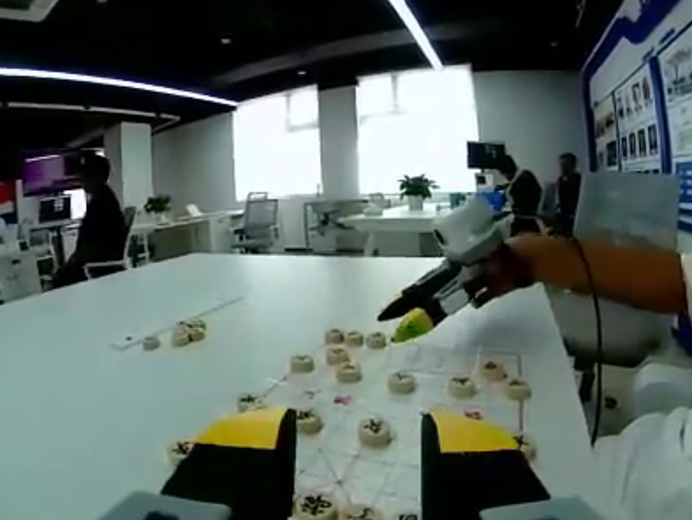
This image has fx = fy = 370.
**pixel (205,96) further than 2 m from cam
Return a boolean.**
True

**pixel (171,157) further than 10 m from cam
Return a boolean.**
False

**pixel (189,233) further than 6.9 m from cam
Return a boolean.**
False

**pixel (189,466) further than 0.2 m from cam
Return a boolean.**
False

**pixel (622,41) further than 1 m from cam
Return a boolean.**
True

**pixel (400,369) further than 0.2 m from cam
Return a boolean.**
True

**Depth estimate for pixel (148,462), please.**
Approximately 0.24 m.

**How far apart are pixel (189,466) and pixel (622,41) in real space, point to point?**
Approximately 3.70 m.

